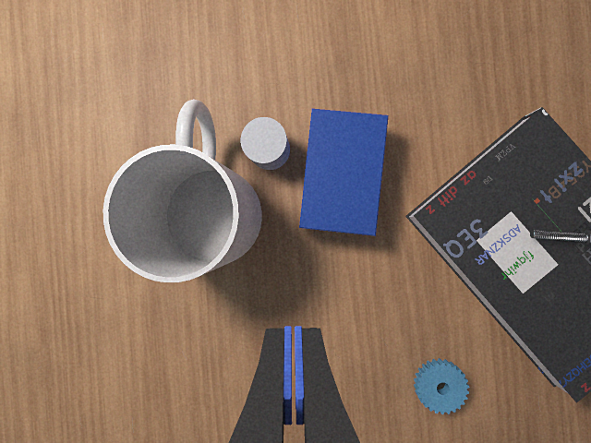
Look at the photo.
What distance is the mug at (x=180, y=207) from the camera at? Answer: 31.0 cm
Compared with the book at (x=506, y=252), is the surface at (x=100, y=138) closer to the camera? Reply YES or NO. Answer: NO
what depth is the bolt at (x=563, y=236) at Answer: 26.5 cm
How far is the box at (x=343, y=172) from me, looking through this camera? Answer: 27.3 cm
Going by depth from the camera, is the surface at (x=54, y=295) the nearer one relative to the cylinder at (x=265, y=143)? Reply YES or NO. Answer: NO
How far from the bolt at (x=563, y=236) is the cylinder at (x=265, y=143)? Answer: 21.2 cm
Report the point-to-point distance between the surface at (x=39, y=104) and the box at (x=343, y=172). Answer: 25.6 cm
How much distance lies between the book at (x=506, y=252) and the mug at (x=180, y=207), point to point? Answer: 24.3 cm
